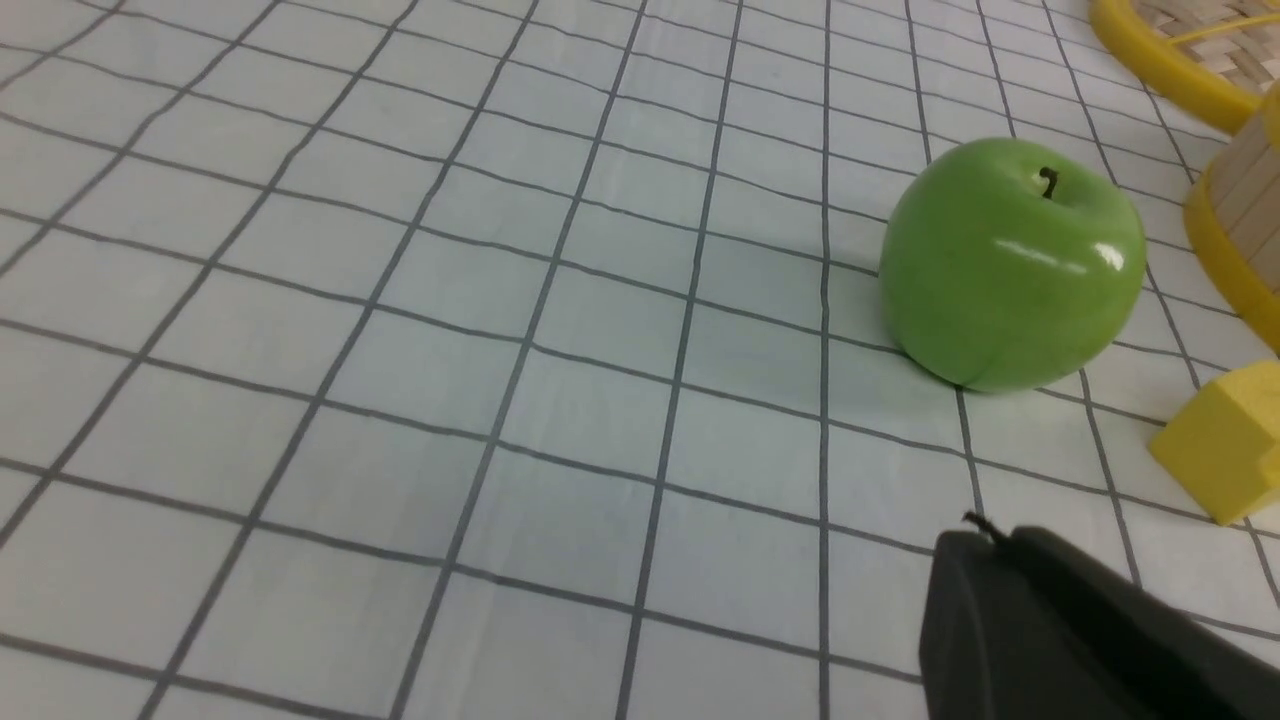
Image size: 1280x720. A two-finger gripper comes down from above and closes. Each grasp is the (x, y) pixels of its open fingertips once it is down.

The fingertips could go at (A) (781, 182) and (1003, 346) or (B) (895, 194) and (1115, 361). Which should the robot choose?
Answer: B

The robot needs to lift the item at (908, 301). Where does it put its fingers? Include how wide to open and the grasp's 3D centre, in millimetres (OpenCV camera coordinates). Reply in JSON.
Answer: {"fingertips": [[878, 199], [1138, 348]], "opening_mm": 90, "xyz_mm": [112, -31, 283]}

